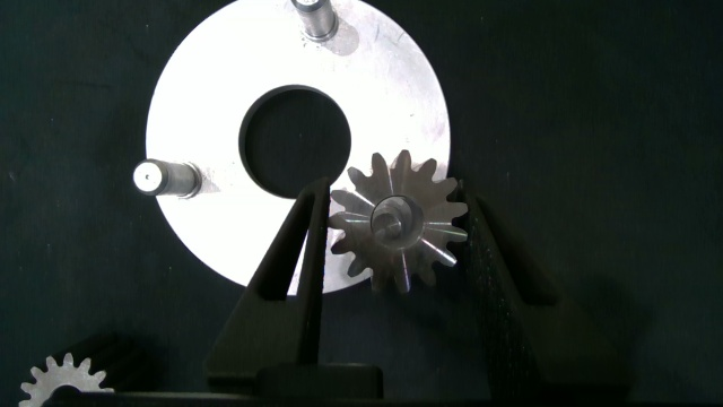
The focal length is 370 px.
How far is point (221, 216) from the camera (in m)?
0.165
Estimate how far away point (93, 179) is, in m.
0.173
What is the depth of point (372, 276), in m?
0.112
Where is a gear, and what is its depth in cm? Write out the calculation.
Location: (398, 215)
Edge pixels: (395, 282), (400, 152)
Span in the image = √((400 − 395)² + (282 − 152)²) = 130 px
Physical span ≈ 4.0 cm
Distance from the camera = focal length × physical span / span in the image = 370 × 4.0 / 130 = 11.4 cm
